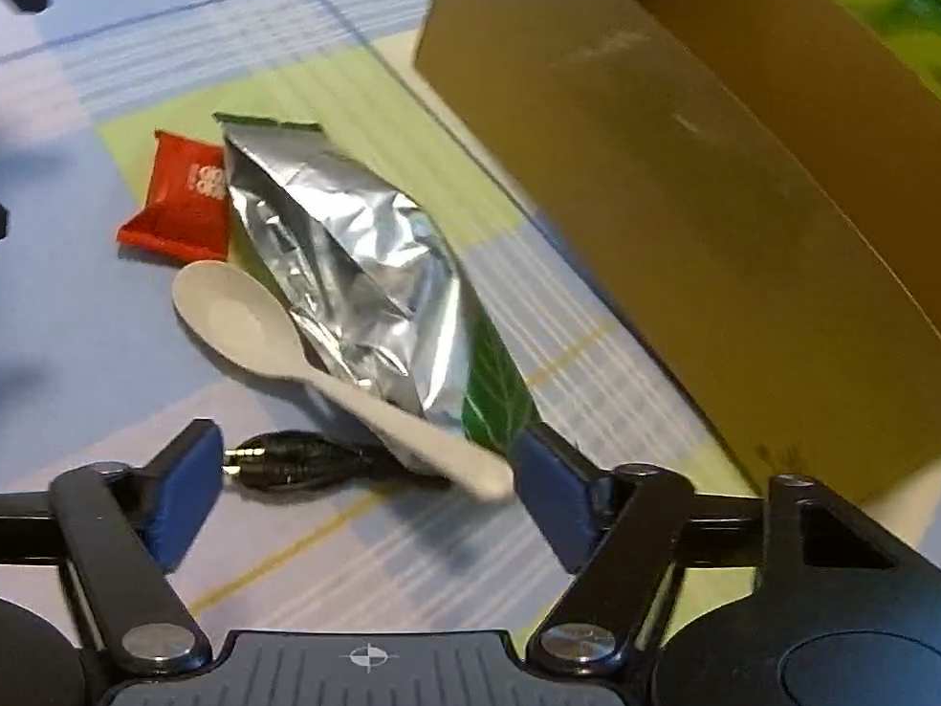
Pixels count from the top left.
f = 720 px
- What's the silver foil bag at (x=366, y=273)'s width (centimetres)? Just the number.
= 6.3
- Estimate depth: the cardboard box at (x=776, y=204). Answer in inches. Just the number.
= 10.0
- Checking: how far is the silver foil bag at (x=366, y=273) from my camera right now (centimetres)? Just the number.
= 25.6
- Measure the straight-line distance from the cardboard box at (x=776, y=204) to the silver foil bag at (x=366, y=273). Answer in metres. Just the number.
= 0.167
